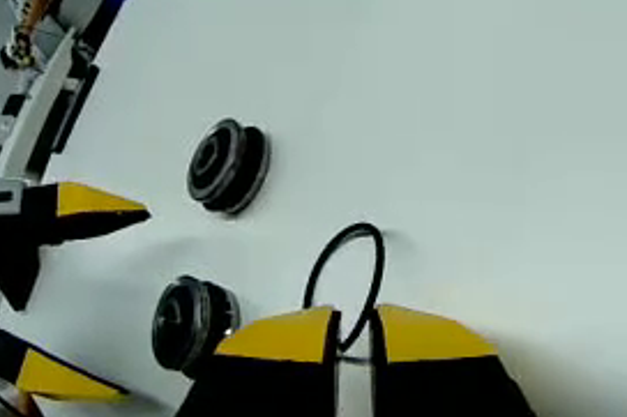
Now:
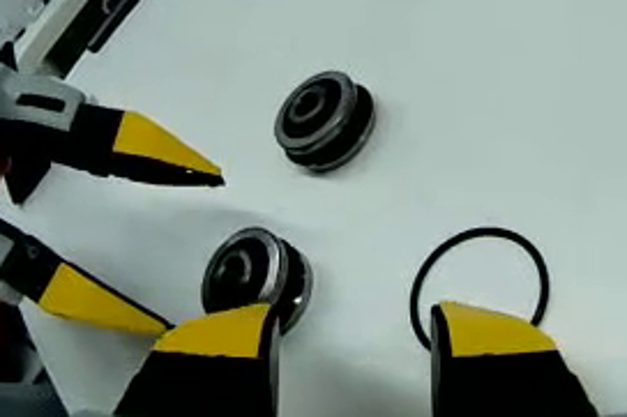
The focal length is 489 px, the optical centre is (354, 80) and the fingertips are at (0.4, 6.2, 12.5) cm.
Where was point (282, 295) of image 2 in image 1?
[210, 331]
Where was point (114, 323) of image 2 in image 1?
[85, 394]
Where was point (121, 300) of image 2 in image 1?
[78, 373]
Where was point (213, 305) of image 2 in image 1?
[160, 353]
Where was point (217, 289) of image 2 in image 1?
[160, 337]
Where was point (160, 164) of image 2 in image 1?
[95, 215]
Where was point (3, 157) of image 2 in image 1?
out of view
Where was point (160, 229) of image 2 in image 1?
[119, 292]
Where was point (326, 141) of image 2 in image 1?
[225, 185]
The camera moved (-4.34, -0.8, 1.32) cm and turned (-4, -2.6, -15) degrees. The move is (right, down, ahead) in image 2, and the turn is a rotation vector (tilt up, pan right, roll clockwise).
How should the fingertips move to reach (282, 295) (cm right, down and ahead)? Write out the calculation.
Same point in image 1: (210, 331)
Lens distortion: too large to triangulate
Estimated depth ~ 15.3 cm
Right of the camera ~ -2.4 cm
Down from the camera ~ 7.3 cm
From the fingertips = (right, down, depth) - fingertips = (-2.4, 7.3, 15.3) - (0.4, 6.2, 12.5) = (-2.8, 1.1, 2.8) cm
Between the fingers? no
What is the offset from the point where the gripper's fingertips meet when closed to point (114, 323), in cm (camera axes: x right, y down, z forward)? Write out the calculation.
Same point in image 1: (85, 394)
Lens distortion: too large to triangulate
Estimated depth ~ 14.0 cm
Right of the camera ~ -8.4 cm
Down from the camera ~ 8.5 cm
From the fingertips = (right, down, depth) - fingertips = (-8.4, 8.5, 14.0) - (0.4, 6.2, 12.5) = (-8.8, 2.3, 1.5) cm
Between the fingers? no
